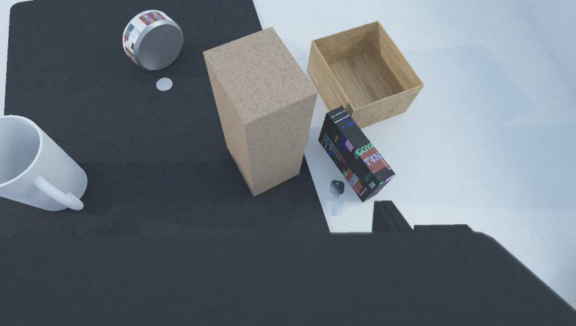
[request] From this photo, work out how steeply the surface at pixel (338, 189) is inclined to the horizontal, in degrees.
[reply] roughly 0°
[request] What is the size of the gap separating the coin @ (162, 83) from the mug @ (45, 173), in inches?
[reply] roughly 6.2 inches
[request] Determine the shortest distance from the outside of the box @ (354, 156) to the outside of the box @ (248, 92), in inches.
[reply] roughly 2.1 inches
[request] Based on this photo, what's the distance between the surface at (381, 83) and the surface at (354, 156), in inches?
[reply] roughly 7.6 inches
